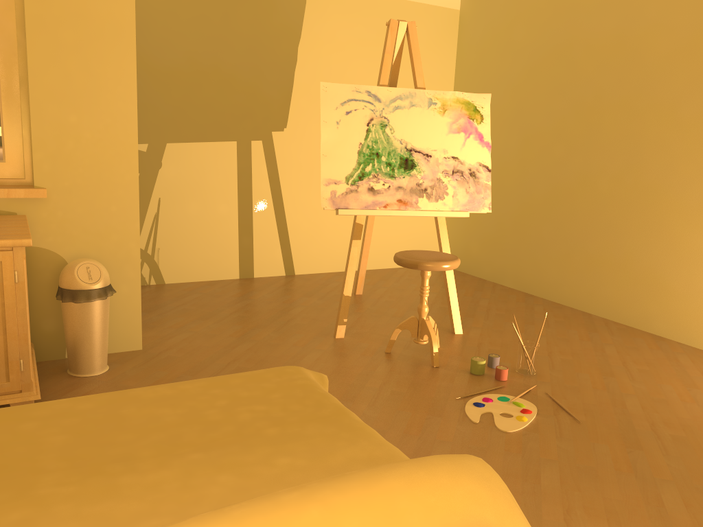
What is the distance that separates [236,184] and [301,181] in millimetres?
551

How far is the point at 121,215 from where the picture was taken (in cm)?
300

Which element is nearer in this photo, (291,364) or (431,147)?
(291,364)

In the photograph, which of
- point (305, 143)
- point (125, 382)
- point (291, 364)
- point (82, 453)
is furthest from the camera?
point (305, 143)

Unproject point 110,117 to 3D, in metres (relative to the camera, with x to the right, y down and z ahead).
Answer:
(-1.15, -0.69, 2.89)

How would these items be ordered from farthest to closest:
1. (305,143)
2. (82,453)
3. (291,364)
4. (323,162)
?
(305,143)
(323,162)
(291,364)
(82,453)

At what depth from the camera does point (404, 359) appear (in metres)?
3.23

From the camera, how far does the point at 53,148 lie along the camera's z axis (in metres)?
2.80

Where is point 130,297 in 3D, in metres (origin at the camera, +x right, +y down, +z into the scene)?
(-1.13, 0.17, 3.10)

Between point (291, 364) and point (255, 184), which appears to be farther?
point (255, 184)

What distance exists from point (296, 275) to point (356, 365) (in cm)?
207

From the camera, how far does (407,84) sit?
5.26 meters

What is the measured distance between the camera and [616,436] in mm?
2469

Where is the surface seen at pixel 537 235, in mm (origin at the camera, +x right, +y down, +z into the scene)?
(1445, -221, 4720)

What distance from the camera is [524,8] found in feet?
15.5

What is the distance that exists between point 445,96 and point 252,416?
8.60 feet

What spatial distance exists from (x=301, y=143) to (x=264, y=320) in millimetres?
1730

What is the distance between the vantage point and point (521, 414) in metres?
2.62

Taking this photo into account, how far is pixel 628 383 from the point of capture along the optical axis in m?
3.05

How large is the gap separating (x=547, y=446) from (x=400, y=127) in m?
1.97

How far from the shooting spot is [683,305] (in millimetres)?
3725

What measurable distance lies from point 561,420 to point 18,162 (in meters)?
2.71

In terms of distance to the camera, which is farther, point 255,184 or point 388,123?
point 255,184
